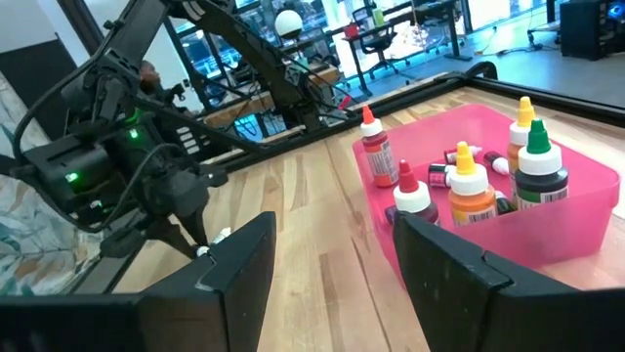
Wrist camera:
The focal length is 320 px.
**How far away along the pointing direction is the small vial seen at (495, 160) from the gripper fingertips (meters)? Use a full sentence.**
The forward offset of the small vial seen at (495, 160) from the gripper's fingertips along the tool axis is 0.278m.

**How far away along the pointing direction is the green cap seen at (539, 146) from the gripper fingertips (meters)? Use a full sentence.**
The forward offset of the green cap seen at (539, 146) from the gripper's fingertips along the tool axis is 0.130m.

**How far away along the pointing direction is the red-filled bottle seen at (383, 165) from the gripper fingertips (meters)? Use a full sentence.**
The forward offset of the red-filled bottle seen at (383, 165) from the gripper's fingertips along the tool axis is 0.321m.

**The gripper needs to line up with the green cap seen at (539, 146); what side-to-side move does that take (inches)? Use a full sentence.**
Lining my fingers up with the green cap seen at (539, 146) takes a sideways move of 6.2in right.

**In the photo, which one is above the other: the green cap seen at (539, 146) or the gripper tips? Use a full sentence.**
In the photo, the green cap seen at (539, 146) is above the gripper tips.

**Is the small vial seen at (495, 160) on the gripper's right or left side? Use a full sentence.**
In this image, the small vial seen at (495, 160) sits on the gripper's right.

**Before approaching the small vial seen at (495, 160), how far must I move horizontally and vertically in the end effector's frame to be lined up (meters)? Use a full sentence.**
To line the gripper up with the small vial seen at (495, 160) in its own frame, it should move 0.216m right and 0.063m down.

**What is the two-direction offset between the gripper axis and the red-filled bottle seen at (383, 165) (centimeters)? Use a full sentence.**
The in-plane displacement from the gripper axis to the red-filled bottle seen at (383, 165) amounts to 8.7cm right and 8.4cm down.

